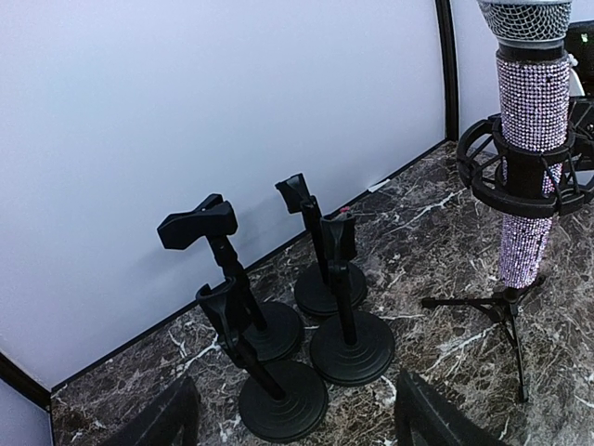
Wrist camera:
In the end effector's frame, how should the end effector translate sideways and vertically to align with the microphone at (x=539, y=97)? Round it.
14 cm to the right, 10 cm up

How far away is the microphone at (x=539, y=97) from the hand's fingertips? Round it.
~20 cm

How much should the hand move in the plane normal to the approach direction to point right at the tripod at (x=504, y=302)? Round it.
28 cm to the right, 14 cm down

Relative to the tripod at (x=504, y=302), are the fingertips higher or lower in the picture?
lower

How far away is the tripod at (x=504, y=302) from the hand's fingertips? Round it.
~38 cm

